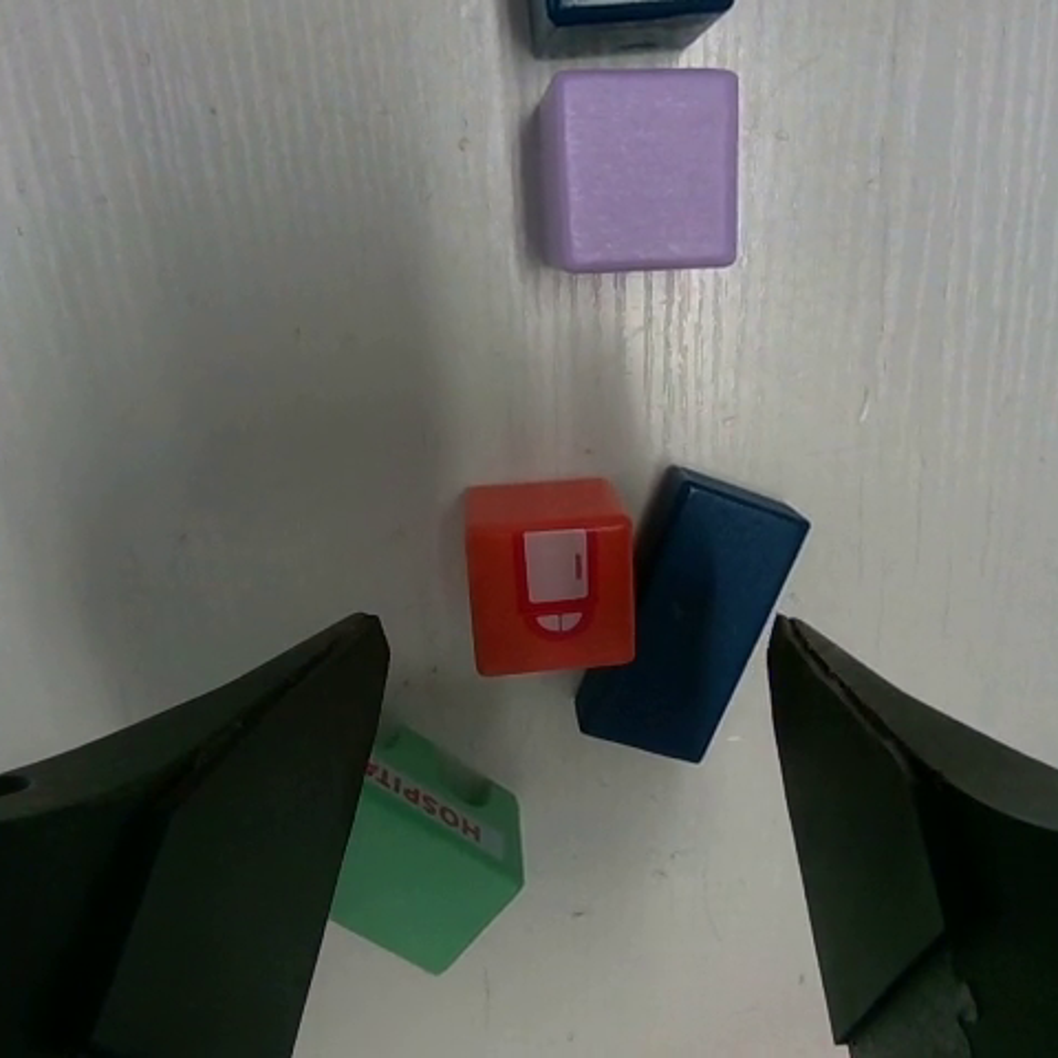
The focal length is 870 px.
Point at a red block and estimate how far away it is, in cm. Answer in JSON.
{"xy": [547, 576], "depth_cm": 15.6}
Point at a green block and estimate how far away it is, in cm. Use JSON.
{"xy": [430, 854], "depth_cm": 17.1}
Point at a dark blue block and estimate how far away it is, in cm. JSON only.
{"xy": [693, 613], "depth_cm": 18.0}
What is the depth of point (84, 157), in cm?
15.0
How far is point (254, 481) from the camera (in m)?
0.172
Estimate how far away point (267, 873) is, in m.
0.100
